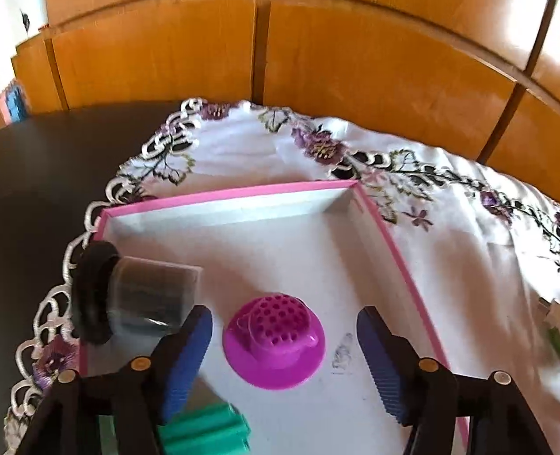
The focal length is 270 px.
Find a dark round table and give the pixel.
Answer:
(20, 176)

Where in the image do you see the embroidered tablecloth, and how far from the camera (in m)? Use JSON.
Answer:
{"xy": [462, 212], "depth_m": 0.239}

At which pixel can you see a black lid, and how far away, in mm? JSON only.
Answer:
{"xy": [93, 293], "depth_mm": 100}

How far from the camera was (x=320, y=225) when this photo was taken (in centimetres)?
20.0

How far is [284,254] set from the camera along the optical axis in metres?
0.183

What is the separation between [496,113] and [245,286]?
0.434 metres

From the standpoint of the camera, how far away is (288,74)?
32.5cm

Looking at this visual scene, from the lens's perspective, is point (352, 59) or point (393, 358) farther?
point (352, 59)

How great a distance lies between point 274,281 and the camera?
17.1 cm

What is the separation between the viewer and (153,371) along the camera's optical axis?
64 mm

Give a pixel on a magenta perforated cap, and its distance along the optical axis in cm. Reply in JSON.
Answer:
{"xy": [274, 340], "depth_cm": 11.4}

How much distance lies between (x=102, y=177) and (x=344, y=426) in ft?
0.955

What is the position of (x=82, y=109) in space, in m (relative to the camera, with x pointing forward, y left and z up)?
(0.346, 0.342, 0.208)

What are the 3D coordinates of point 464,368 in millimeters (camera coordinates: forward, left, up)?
(138, -129, -97)

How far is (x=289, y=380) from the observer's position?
131 millimetres

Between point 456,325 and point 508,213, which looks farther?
point 508,213

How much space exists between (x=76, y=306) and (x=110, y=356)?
5.1 centimetres

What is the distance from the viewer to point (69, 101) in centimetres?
35.8

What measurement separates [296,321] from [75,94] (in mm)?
530

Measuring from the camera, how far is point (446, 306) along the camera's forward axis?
0.556ft

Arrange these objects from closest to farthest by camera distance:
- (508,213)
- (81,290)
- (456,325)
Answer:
(81,290) < (456,325) < (508,213)

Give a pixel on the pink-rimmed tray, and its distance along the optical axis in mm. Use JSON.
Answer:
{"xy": [241, 193], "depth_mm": 184}

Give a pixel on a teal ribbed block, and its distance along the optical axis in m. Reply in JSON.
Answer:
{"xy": [206, 437], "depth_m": 0.083}
